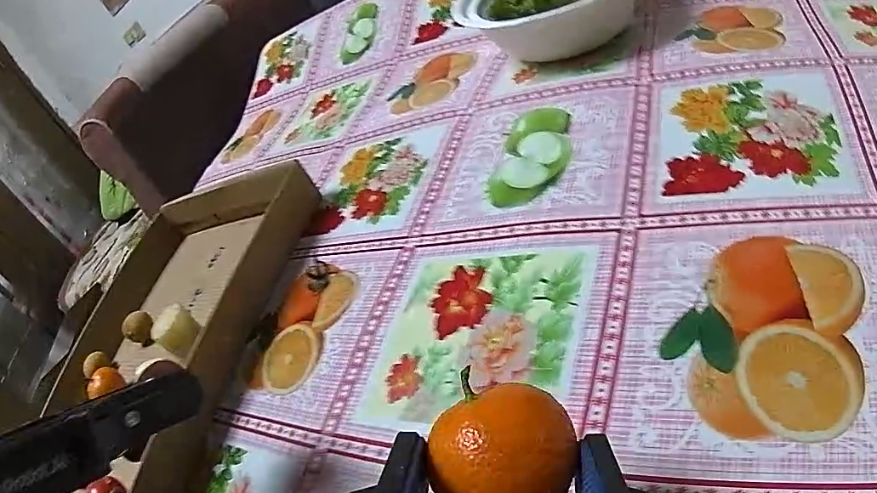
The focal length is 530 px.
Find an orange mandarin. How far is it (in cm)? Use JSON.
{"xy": [501, 464], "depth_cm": 11.0}
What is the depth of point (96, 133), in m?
1.035
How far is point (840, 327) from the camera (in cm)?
16.1
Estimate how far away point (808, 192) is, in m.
0.201
